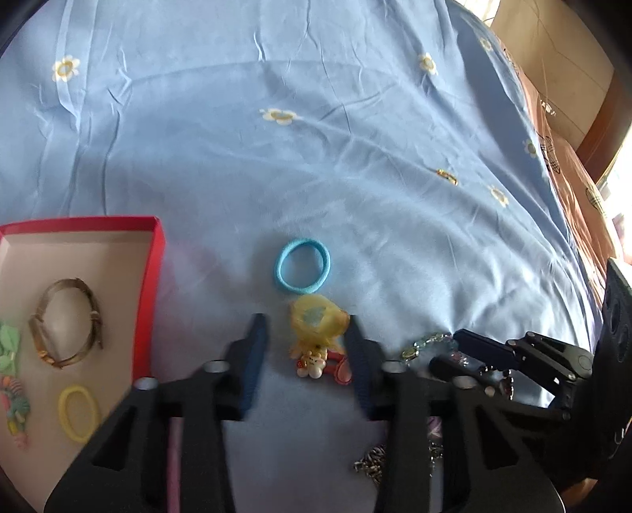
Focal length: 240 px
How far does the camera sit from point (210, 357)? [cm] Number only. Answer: 12.2
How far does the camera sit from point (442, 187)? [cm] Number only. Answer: 22.2
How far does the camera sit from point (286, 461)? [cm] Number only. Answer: 9.6
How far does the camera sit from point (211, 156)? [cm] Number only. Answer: 18.8
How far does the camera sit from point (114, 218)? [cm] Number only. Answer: 12.6
